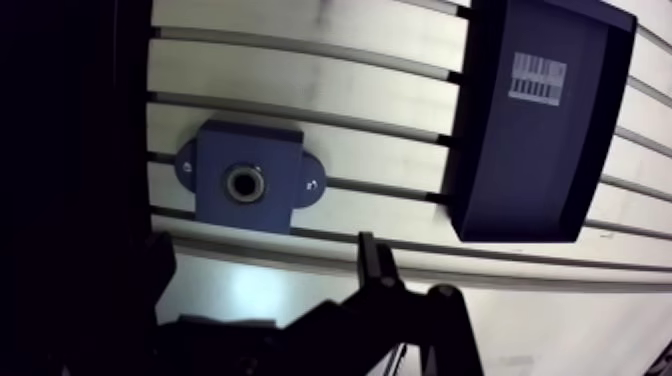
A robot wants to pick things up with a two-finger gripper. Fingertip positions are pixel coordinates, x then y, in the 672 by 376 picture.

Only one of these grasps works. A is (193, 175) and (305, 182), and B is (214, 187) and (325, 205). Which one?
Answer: A

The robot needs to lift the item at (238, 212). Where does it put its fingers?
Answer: [[193, 165], [307, 182]]

